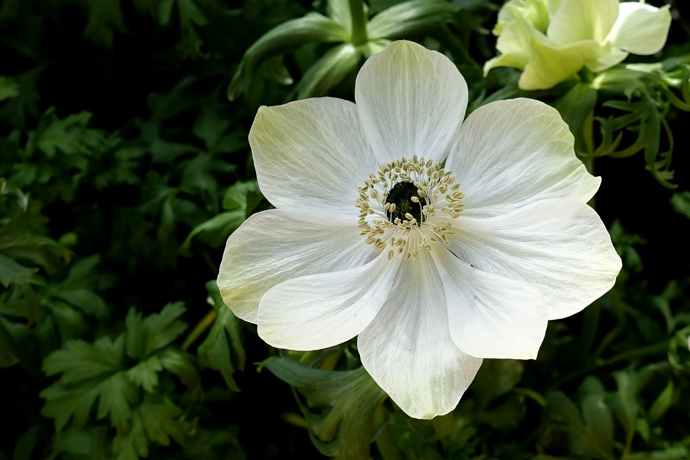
### Any idea how wide the white anemone flower @ (x=416, y=229) is?
The real width of the white anemone flower @ (x=416, y=229) is roughly 7.2cm.

### How much jaw opening does the white petal @ (x=544, y=251) require?
The white petal @ (x=544, y=251) is roughly 2.2cm across.

### How long is the white petal @ (x=544, y=251)?
The span of the white petal @ (x=544, y=251) along its longest direction is 3.2cm.

### For the ring of stamens, is its width over 3.2cm?
nope

